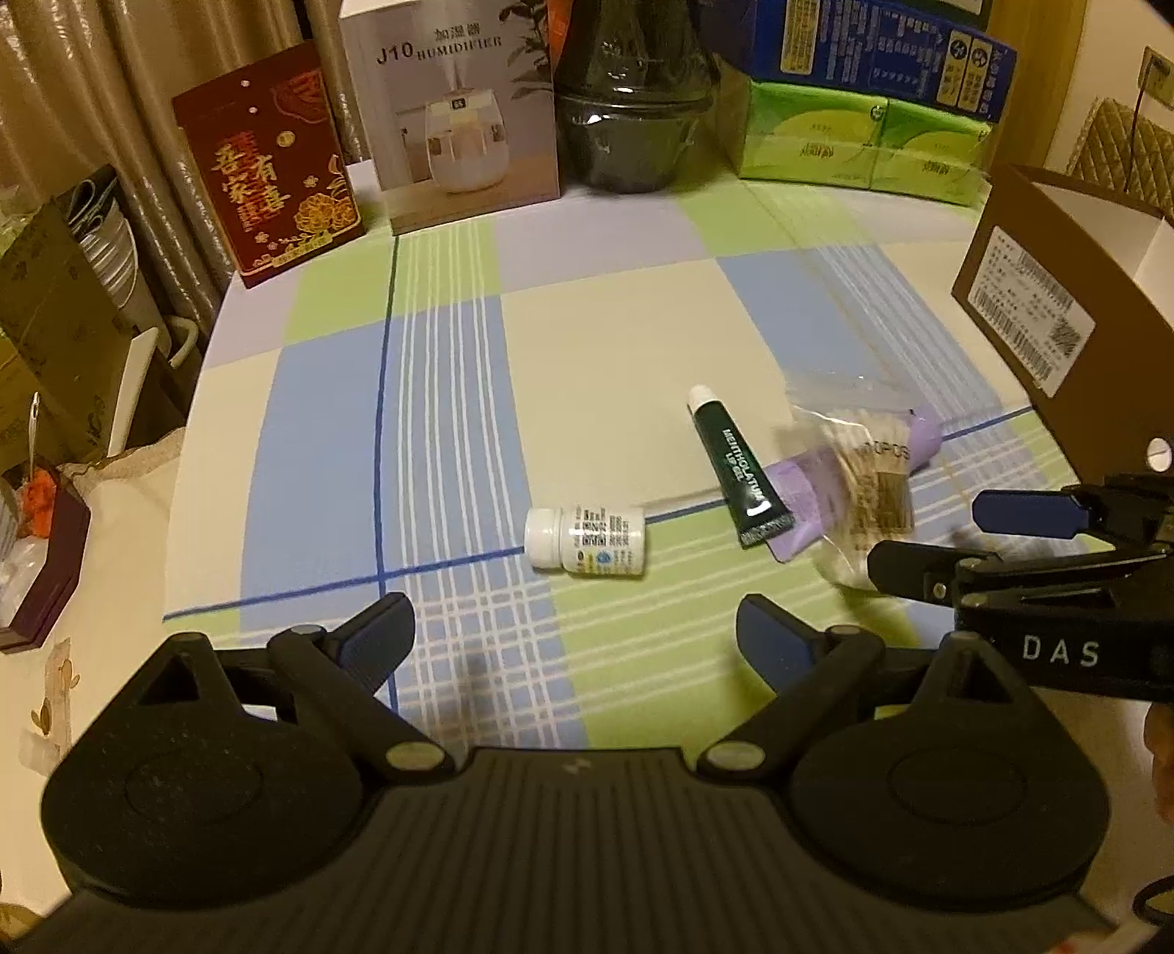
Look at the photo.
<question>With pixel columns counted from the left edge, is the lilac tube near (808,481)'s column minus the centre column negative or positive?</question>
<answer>Positive</answer>
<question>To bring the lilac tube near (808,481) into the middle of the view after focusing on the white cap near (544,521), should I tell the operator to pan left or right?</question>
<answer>Right</answer>
